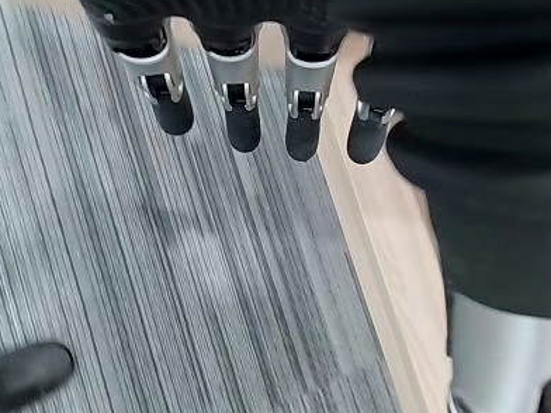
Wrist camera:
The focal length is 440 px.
Question: Find the distance between the point at (453, 176) and the camera. [centimeters] Use a full sentence.
Answer: Seen from the camera, the point at (453, 176) lies at a depth of 6.2 cm.

Question: Quick one: depth of the point at (398, 197), in centimeters? Use a full sentence.
Answer: From the viewpoint of this photo, the point at (398, 197) is 67.7 cm away.

Question: how far past the point at (383, 59) is the point at (145, 333), depth-wise
[centimeters] Use a full sentence.
Answer: In this image, the point at (145, 333) is behind the point at (383, 59) by roughly 47.3 cm.

Question: How far back from the lens is the point at (429, 259), in centimeters? Use a full sentence.
Answer: The z-distance from the camera to the point at (429, 259) is 66.6 cm.

Question: how far apart the point at (429, 259) and the point at (383, 59)
[centimeters] Use a full sentence.
Answer: The Euclidean distance from the point at (429, 259) to the point at (383, 59) measures 64.7 cm.

